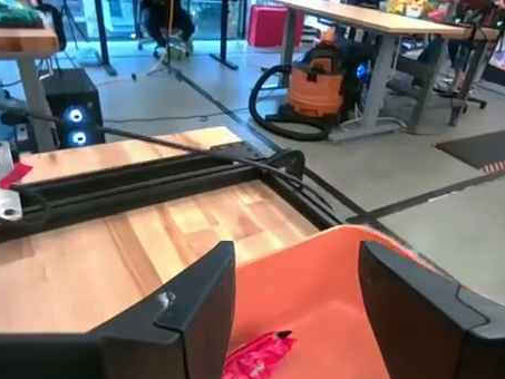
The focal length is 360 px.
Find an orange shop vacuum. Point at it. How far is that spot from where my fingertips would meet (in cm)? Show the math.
Where the fingertips would meet: pixel (307, 259), depth ≈ 10.9 cm
Orange shop vacuum: pixel (330, 74), depth ≈ 272.1 cm
Forward = object depth − fingertip depth = 272.1 − 10.9 = 261.2 cm
Right of the fingertips ≈ 42.5 cm
Down from the fingertips ≈ -94.9 cm
Distance = √(forward² + right² + down²) = √(261.2² + 42.5² + (-94.9)²) = 281.1 cm
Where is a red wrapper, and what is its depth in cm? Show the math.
Position in the image: (253, 360)
Edge pixels: (236, 349), (267, 378)
Apparent size = √((267 − 236)² + (378 − 349)²) = 42 px
Actual size ≈ 2.8 cm
Depth = focal length × actual size / apparent size = 360 × 2.8 / 42 = 24.0 cm
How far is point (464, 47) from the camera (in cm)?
303.2
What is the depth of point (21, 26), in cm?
114.6
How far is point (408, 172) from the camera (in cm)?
235.8
